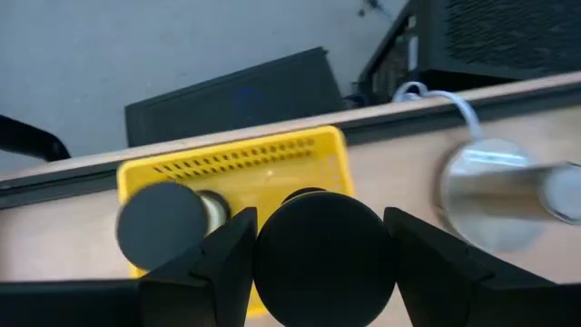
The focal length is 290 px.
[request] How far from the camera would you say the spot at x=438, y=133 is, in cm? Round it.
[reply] 27 centimetres.
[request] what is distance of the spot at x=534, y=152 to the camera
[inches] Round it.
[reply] 11 inches.
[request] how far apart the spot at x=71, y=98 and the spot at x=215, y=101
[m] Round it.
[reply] 0.84 metres.
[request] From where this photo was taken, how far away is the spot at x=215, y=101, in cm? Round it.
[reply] 63 centimetres.
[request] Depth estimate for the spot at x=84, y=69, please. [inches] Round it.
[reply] 44 inches.
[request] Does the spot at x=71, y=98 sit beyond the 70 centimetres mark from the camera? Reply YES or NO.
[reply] YES.
